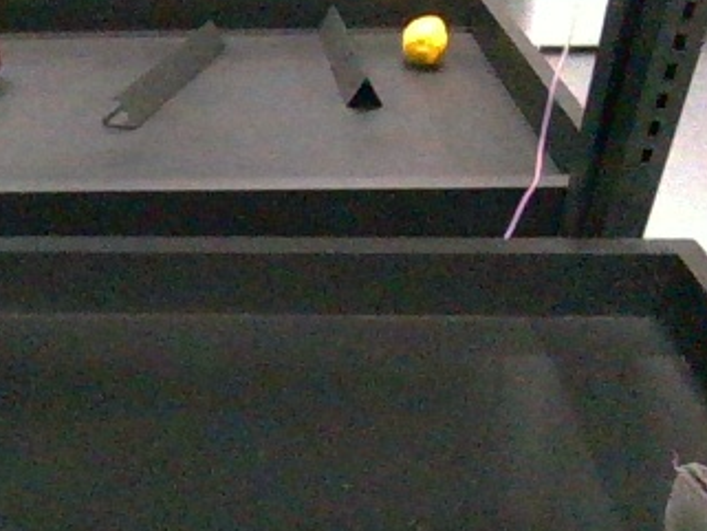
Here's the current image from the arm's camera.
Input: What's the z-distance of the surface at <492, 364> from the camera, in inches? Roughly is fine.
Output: 32 inches.
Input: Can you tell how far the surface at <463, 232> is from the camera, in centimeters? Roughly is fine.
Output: 95 centimeters.
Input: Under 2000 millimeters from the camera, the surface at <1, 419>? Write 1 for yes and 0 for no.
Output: 1
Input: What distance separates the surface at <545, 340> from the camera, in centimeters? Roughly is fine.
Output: 84 centimeters.
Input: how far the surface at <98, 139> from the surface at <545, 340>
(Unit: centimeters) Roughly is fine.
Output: 64 centimeters.
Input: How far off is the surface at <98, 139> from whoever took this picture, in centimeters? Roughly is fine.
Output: 114 centimeters.
